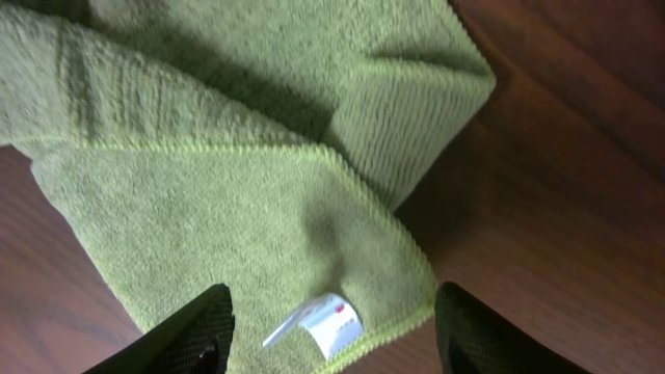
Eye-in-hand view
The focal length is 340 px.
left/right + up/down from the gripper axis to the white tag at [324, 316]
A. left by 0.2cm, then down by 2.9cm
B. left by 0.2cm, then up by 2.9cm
A.

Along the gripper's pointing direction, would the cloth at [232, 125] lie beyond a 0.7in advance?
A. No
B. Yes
B.

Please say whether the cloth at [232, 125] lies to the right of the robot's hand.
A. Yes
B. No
B.

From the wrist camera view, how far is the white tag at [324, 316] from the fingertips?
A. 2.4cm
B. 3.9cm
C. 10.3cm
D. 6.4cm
B.

